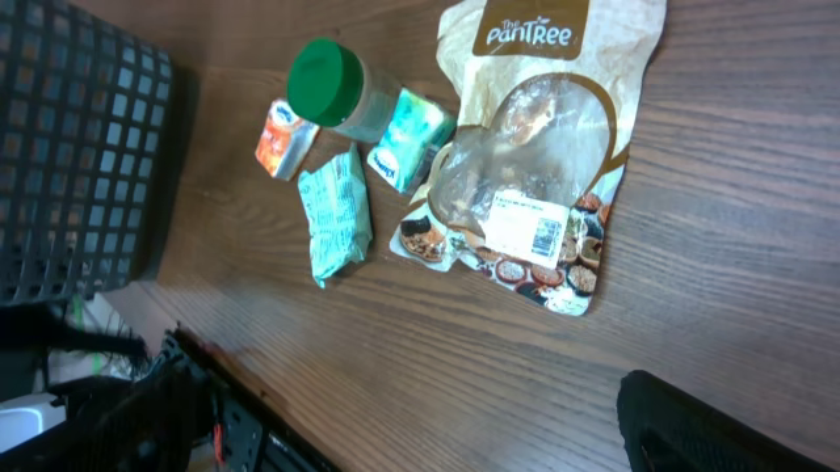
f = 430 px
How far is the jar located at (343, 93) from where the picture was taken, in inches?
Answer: 12.7 inches
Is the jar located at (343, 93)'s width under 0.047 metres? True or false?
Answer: false
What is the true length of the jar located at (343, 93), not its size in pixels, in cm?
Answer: 9.1 centimetres
